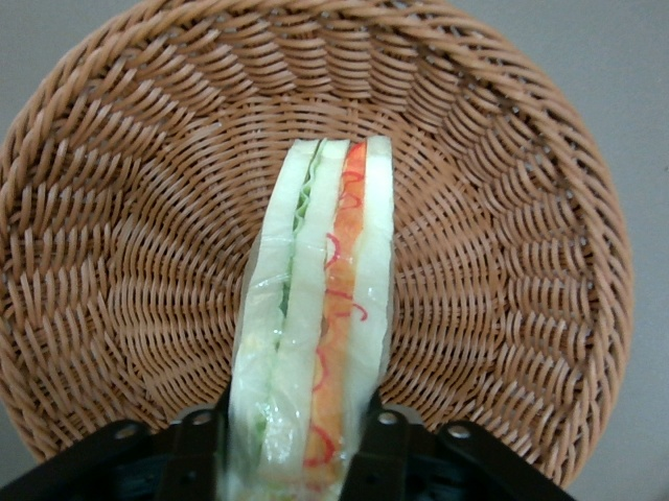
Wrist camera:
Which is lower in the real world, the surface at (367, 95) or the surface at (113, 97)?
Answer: surface at (367, 95)
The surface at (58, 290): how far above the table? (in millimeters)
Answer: 30
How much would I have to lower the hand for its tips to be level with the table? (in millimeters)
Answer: 73
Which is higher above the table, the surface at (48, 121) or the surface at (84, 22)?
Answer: surface at (48, 121)
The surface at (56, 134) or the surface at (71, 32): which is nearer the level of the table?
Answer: surface at (71, 32)
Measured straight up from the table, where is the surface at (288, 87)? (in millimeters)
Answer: 16
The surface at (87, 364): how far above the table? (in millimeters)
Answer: 26
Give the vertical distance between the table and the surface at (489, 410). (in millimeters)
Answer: 25
